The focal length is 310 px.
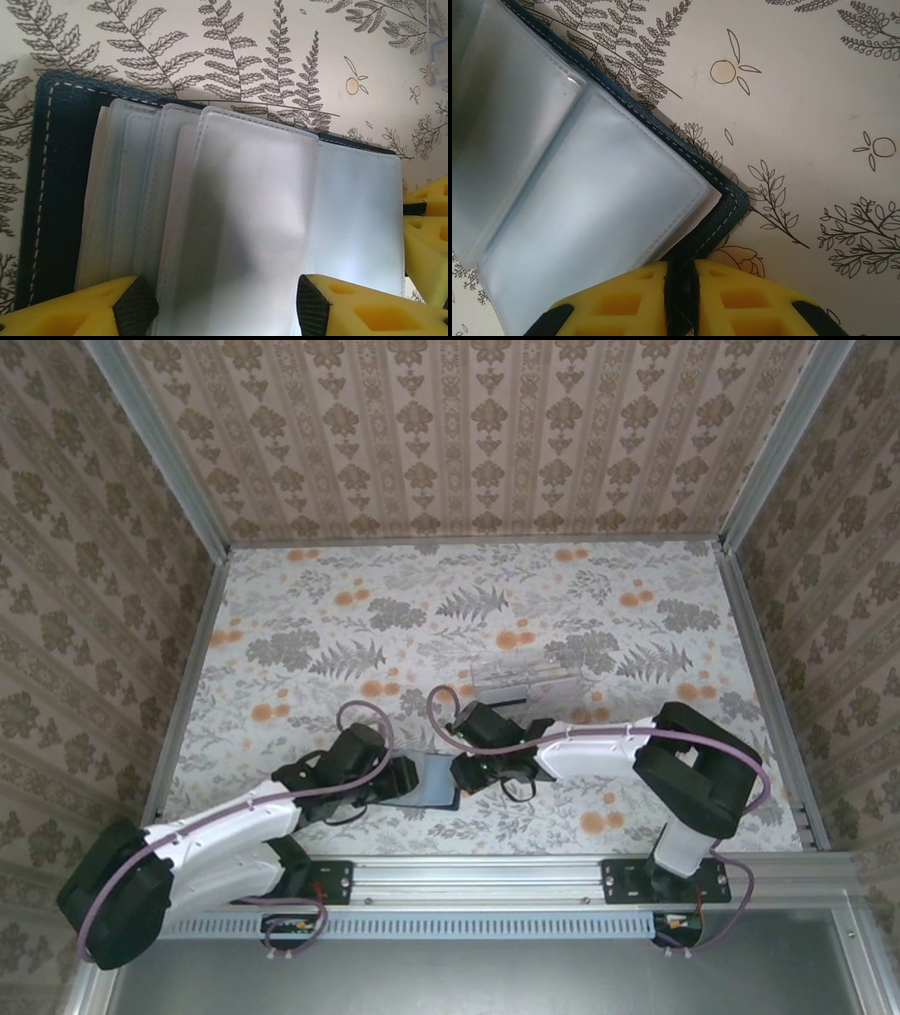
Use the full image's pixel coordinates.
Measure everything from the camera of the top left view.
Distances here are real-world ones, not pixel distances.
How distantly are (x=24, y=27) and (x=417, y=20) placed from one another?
182 millimetres

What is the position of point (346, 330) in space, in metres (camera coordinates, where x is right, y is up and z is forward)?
(0.024, -0.032, 0.059)

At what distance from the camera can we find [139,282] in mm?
84

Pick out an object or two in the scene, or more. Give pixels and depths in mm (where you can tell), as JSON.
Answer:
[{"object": "open card holder", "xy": [60, 192], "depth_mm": 83}, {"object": "clear plastic sleeve", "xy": [253, 223]}]

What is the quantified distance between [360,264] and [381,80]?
0.089 m

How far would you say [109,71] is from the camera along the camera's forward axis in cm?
9.1

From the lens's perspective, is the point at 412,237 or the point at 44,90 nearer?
the point at 44,90

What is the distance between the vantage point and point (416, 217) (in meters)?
0.142

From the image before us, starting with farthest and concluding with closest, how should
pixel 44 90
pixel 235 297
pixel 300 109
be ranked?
1. pixel 300 109
2. pixel 235 297
3. pixel 44 90

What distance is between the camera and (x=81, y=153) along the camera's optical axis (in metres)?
0.085

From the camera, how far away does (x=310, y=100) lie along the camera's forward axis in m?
0.131

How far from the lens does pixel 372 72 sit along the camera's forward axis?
0.150m

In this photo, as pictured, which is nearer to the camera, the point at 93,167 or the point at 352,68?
the point at 93,167

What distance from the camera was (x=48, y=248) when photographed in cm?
8.2

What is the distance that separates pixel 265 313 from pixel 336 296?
0.143 ft

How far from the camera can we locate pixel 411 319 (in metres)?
0.063

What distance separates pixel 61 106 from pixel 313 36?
102mm

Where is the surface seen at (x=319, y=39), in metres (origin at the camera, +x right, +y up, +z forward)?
(0.041, 0.054, 0.132)
